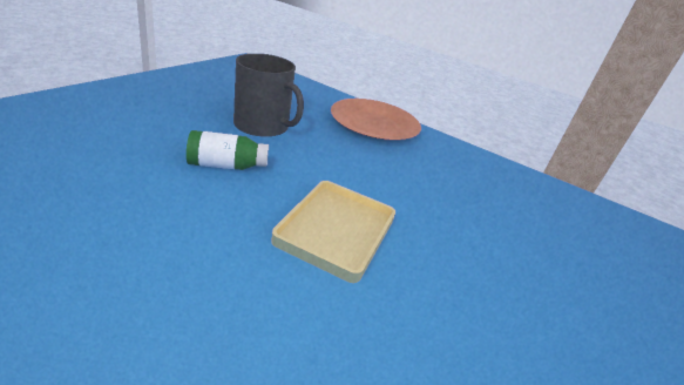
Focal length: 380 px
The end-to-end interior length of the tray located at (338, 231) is 12.0 centimetres.
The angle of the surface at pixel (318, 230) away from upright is 90 degrees.
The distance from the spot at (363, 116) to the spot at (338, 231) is 33.7 centimetres.
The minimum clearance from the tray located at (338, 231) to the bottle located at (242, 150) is 7.3 centimetres.
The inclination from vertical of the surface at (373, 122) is 90 degrees.
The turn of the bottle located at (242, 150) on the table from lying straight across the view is 5 degrees.
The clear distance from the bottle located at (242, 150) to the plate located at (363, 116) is 16.7 centimetres.
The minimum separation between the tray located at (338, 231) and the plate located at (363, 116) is 15.8 centimetres.
